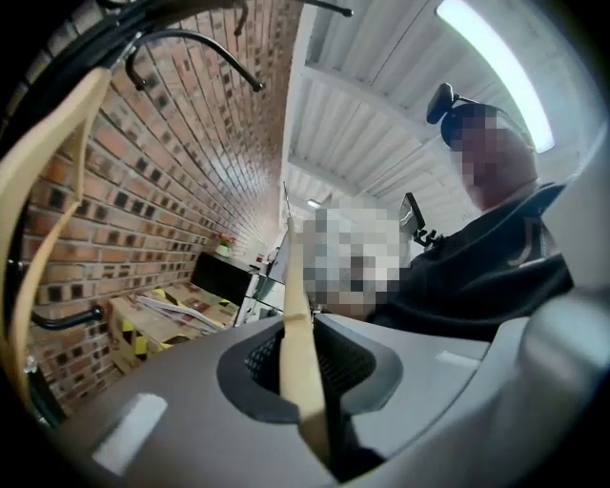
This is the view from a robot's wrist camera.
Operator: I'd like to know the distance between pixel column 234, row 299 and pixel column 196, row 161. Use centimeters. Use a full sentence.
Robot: The vector from pixel column 234, row 299 to pixel column 196, row 161 has a length of 81.7 cm.
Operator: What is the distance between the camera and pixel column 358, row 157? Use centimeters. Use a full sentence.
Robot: Measured from the camera, pixel column 358, row 157 is 178.7 cm away.
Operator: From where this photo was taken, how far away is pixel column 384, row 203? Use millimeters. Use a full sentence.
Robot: The distance from the camera to pixel column 384, row 203 is 2445 mm.
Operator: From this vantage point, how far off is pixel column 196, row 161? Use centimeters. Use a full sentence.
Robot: Pixel column 196, row 161 lies at roughly 50.0 cm from the camera.
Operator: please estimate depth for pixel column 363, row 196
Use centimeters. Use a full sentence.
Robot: From where the picture was taken, pixel column 363, row 196 is about 241.5 cm away.
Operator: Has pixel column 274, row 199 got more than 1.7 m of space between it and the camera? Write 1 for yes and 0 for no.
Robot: 1
